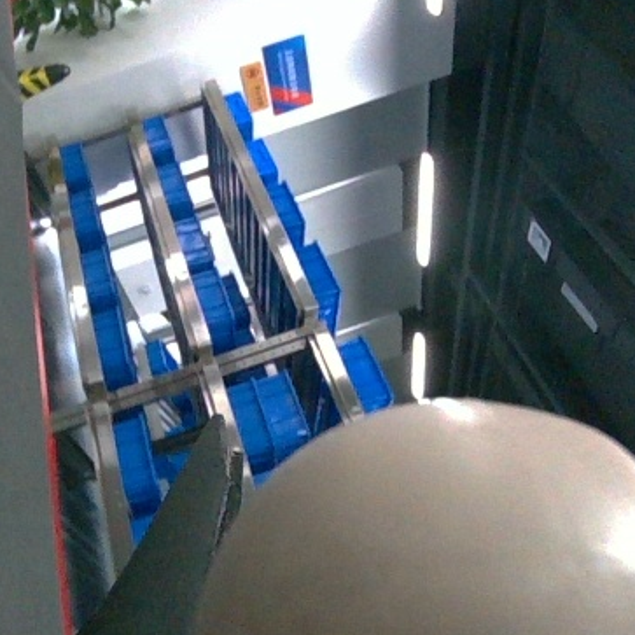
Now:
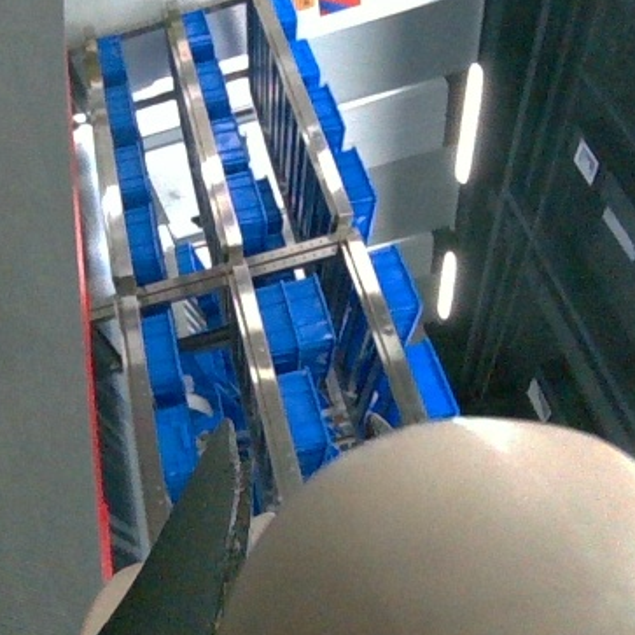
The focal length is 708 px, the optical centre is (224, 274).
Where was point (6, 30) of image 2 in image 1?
out of view
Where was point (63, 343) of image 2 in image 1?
[29, 498]
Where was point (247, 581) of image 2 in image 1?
on the gripper
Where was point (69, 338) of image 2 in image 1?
[35, 490]
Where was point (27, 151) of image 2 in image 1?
out of view
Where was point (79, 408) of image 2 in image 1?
[47, 564]
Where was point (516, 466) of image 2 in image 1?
on the gripper
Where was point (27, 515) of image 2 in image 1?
out of view
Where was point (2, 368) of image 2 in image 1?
out of view
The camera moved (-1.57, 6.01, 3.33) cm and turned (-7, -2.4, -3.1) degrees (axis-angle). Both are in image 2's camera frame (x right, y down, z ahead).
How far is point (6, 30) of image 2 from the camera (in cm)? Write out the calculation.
Match in image 1: out of view, so can't triangulate
Depth ≈ 84.1 cm
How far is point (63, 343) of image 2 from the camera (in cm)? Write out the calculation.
Match in image 1: (29, 498)
Lens distortion: small
Without the rotation = (29, 498) rotated by (7, 2.4, 3.1) degrees = (57, 395)
Shift in y = 395 - 343 = 52 px
Pixels from centre = 395 - 274 = 121 px
Depth = (focal length × move down - pixels from centre × move ahead) / shift = (708 × 6.01 - 121 × 3.33) / 52 = (4255.08 - 402.93) / 52 = 3852.15 / 52 = 74.1 cm
